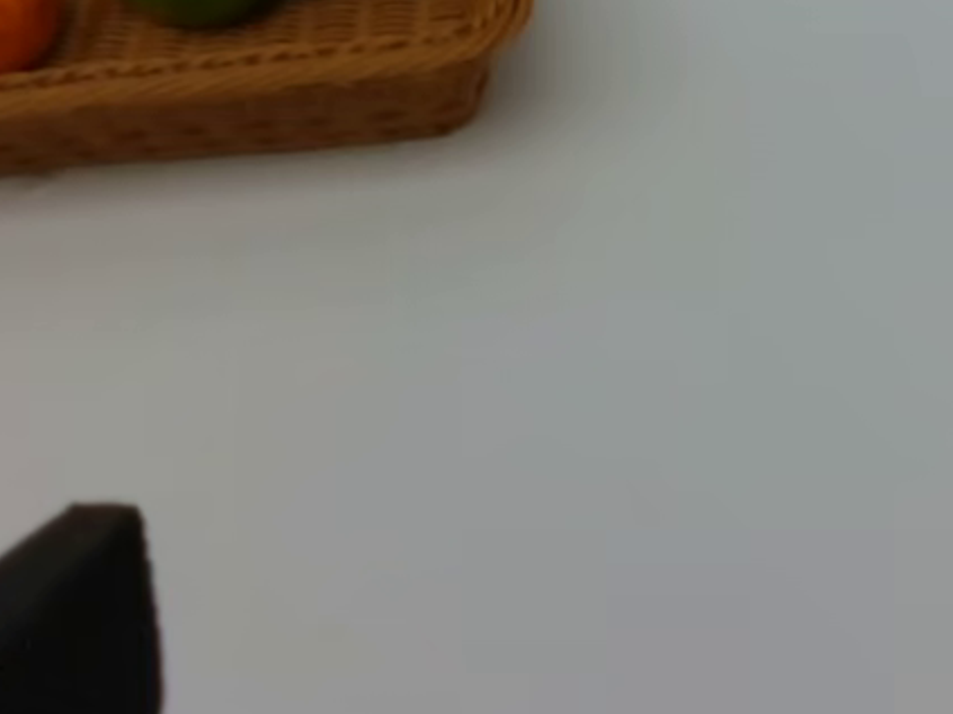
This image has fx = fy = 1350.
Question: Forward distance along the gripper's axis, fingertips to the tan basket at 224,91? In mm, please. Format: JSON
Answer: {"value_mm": 368}

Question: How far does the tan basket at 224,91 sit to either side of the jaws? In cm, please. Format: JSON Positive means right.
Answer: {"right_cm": -13.9}

